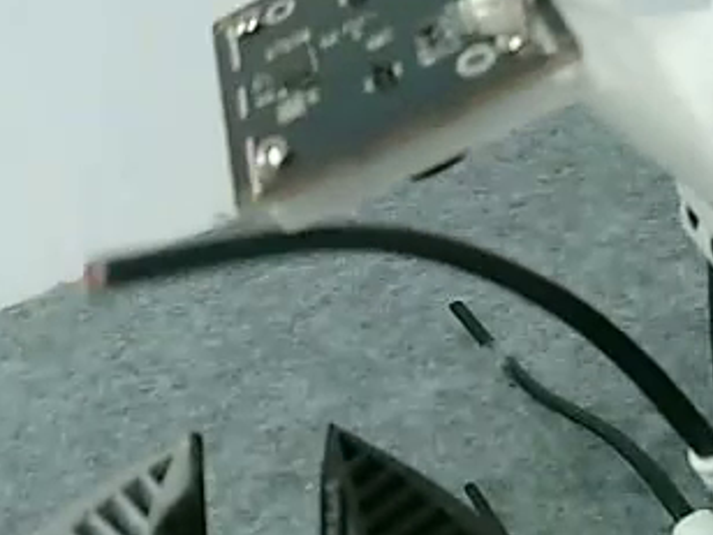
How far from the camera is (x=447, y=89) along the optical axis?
10.9 centimetres

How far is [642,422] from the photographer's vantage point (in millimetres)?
303

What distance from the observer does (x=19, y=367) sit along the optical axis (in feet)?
1.33

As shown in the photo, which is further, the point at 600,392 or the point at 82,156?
the point at 82,156

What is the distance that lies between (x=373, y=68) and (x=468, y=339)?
0.808ft

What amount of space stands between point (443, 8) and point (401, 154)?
18 millimetres

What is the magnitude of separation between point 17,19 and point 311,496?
0.729 feet

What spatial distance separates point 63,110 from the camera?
0.42 meters

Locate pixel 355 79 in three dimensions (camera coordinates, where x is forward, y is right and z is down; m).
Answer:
(0.116, 0.000, -0.021)

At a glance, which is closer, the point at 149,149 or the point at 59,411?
the point at 59,411

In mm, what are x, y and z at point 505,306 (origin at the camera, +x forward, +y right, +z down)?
(366, 52, 14)

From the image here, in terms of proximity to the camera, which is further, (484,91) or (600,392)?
(600,392)

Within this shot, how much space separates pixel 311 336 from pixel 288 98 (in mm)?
262

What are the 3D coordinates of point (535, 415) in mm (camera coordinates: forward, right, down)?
(315, 54, 45)

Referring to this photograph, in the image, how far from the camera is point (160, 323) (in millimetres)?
410

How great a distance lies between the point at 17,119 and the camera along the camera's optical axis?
0.42 m

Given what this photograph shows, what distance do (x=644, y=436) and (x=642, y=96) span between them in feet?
0.66

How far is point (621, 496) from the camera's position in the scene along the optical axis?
282 millimetres

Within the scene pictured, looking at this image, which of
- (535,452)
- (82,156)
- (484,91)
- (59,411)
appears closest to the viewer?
(484,91)

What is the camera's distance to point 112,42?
1.371 ft

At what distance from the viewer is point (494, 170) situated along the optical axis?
0.45 m

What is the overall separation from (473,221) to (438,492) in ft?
1.01

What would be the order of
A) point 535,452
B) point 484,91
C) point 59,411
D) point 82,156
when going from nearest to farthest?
point 484,91
point 535,452
point 59,411
point 82,156
